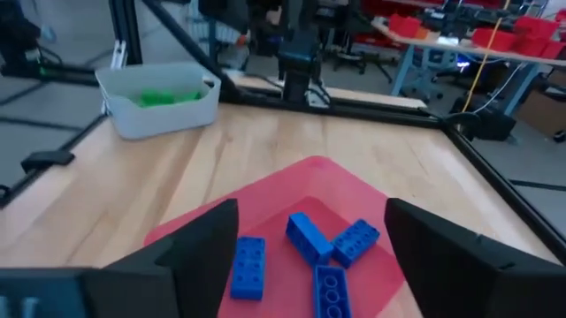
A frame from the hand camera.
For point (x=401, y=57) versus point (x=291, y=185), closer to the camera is point (x=291, y=185).
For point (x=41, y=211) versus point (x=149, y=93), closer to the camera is point (x=41, y=211).
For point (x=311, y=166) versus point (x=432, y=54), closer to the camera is point (x=311, y=166).
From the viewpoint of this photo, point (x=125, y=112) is 17.8 inches away.
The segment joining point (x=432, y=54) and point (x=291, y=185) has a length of 139.0 inches.
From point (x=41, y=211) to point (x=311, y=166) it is 13.4 inches.
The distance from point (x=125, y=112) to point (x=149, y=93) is 4.9 inches.
